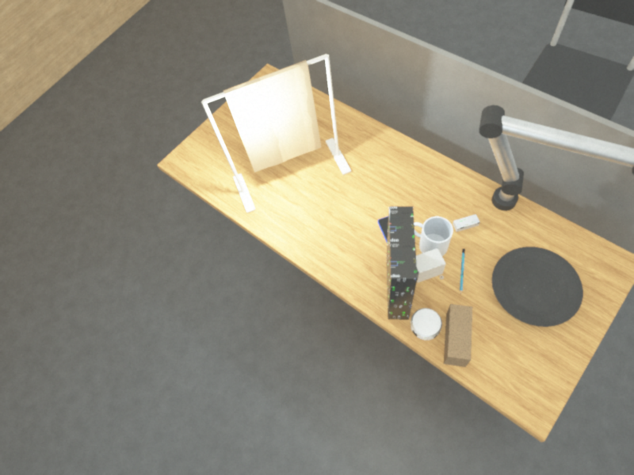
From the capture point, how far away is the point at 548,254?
1378mm

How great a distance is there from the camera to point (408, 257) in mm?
1109

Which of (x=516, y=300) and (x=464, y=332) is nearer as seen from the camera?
(x=464, y=332)

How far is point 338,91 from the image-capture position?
6.582 ft

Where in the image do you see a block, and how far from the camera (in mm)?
[429, 264], 1342 mm

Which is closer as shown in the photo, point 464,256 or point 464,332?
point 464,332

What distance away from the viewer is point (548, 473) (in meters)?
1.950

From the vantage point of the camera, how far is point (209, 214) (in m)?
2.734

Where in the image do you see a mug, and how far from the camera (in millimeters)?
[435, 233], 1459 millimeters

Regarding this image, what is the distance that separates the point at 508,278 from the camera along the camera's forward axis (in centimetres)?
137.1

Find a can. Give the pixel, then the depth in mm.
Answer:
[425,324], 1305 mm

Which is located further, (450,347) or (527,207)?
(527,207)

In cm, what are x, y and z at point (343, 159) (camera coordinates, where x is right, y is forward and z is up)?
(9.2, 162.7, 27.0)

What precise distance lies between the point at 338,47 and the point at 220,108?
509 mm

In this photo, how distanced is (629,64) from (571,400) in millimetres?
1627

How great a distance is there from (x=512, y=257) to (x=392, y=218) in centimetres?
46.3

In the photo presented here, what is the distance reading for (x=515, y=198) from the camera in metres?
1.458

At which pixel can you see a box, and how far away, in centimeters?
[466,222], 145.1 centimeters

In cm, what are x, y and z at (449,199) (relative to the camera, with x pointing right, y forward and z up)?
(43.0, 152.2, 12.4)

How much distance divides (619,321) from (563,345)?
1.200 metres

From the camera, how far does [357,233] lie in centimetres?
150.0
